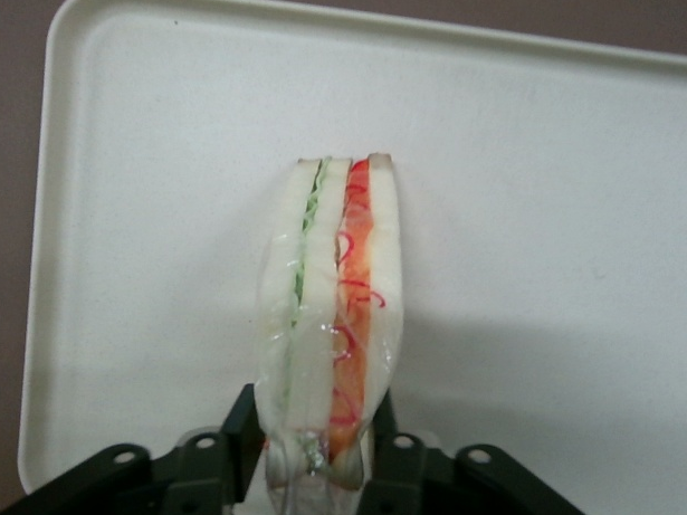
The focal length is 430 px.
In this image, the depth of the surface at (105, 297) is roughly 218 millimetres.
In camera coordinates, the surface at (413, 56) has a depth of 212 millimetres.
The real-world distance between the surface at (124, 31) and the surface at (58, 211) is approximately 93 millimetres.
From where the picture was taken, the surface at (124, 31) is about 212 millimetres away.
